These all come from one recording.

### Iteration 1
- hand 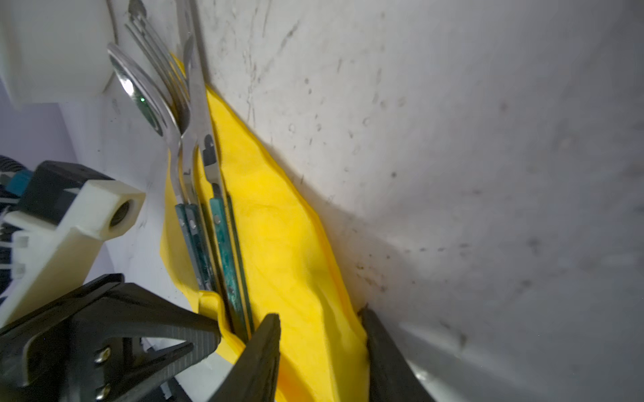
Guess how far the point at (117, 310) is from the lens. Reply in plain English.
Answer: The camera is separated from the point at (117, 310) by 5.6 inches.
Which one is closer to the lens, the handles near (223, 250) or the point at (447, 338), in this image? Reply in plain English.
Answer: Between the handles near (223, 250) and the point at (447, 338), the one that comes first in depth is the point at (447, 338).
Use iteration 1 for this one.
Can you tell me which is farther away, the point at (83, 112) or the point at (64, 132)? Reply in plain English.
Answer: Of the point at (83, 112) and the point at (64, 132), the one with the larger depth is the point at (64, 132).
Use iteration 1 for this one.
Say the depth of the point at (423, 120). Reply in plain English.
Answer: In camera coordinates, the point at (423, 120) has a depth of 2.6 inches.

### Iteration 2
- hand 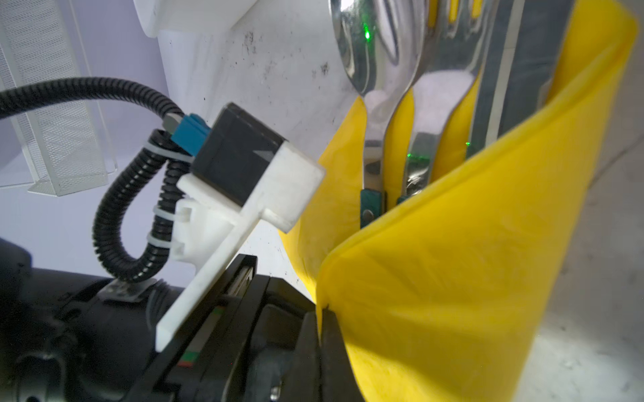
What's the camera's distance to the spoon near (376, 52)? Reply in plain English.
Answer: The spoon near (376, 52) appears at a camera distance of 3.5 inches.

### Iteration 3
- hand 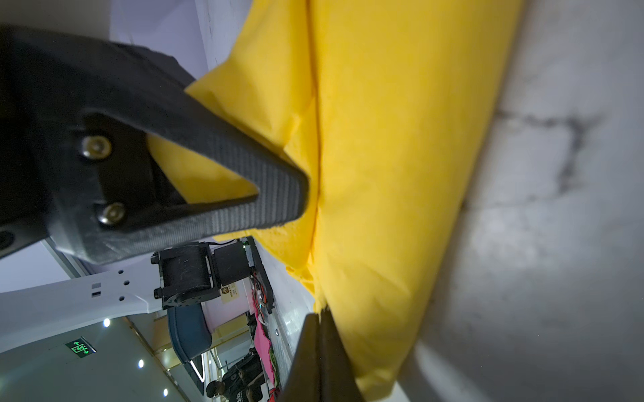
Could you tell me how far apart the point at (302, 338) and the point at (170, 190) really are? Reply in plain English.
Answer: The Euclidean distance from the point at (302, 338) to the point at (170, 190) measures 2.9 inches.
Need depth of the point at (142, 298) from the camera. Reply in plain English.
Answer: Seen from the camera, the point at (142, 298) lies at a depth of 11.9 inches.
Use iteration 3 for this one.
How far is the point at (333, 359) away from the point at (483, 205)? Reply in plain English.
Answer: Measured in 3D, the distance from the point at (333, 359) to the point at (483, 205) is 2.2 inches.
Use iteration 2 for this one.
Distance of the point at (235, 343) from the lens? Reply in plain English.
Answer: As far as I can tell, the point at (235, 343) is 3.4 inches from the camera.
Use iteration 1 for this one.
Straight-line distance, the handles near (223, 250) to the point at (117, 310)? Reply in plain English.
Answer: The Euclidean distance from the handles near (223, 250) to the point at (117, 310) measures 3.0 inches.
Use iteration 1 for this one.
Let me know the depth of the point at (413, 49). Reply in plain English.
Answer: The point at (413, 49) sits 2.5 inches from the camera.
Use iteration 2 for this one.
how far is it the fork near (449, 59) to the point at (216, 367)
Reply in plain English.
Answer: In the real scene, the fork near (449, 59) and the point at (216, 367) are separated by 5.1 inches, point to point.
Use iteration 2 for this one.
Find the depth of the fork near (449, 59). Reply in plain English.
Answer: The fork near (449, 59) sits 3.2 inches from the camera.
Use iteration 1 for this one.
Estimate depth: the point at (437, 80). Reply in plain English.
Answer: The picture puts the point at (437, 80) at a depth of 2.4 inches.
